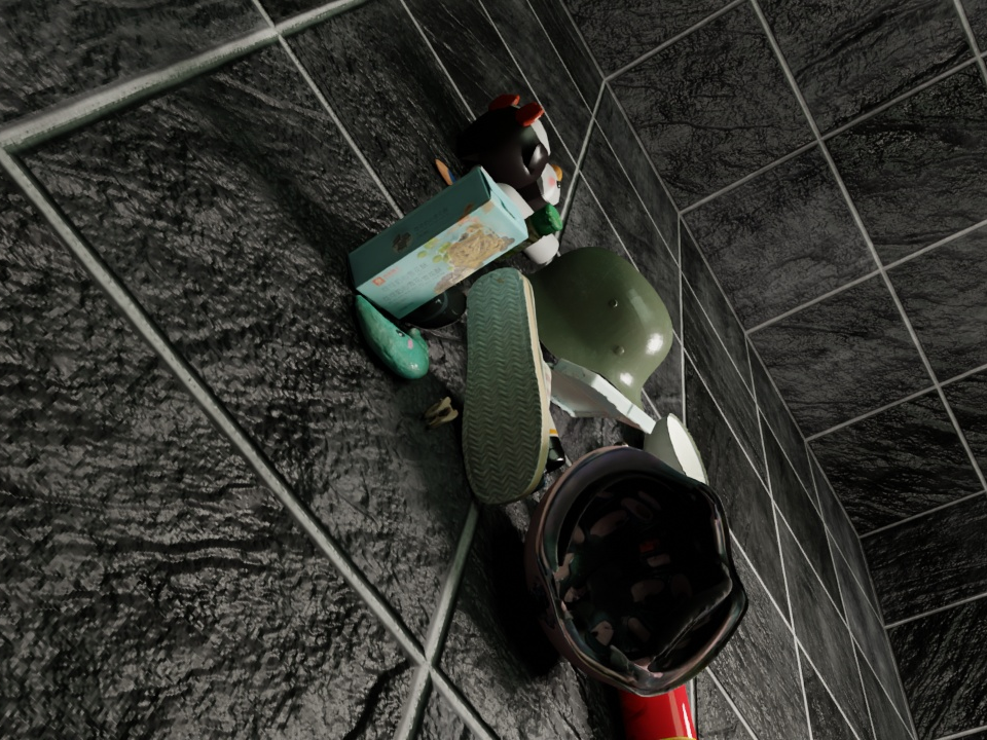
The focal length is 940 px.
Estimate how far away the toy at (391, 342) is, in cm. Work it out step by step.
Opposite edges: (355, 296), (424, 375)
Actual size parallel to the image plane ≈ 10.7 cm
Size in pixels = √((424 − 355)² + (375 − 296)²) = 105 px
Distance = focal length × actual size / size in pixels = 940 × 10.7 / 105 = 95.8 cm
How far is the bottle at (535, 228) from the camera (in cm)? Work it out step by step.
Opposite edges: (500, 256), (560, 216)
Actual size parallel to the image plane ≈ 10.2 cm
Size in pixels = √((560 − 500)² + (256 − 216)²) = 72 px
Distance = focal length × actual size / size in pixels = 940 × 10.2 / 72 = 133.2 cm
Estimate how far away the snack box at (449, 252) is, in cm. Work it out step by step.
Opposite edges: (361, 294), (509, 197)
Actual size parallel to the image plane ≈ 18.0 cm
Size in pixels = √((509 − 361)² + (294 − 197)²) = 177 px
Distance = focal length × actual size / size in pixels = 940 × 18.0 / 177 = 95.6 cm
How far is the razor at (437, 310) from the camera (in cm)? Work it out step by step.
Opposite edges: (404, 323), (462, 288)
Actual size parallel to the image plane ≈ 7.6 cm
Size in pixels = √((462 − 404)² + (323 − 288)²) = 68 px
Distance = focal length × actual size / size in pixels = 940 × 7.6 / 68 = 105.1 cm
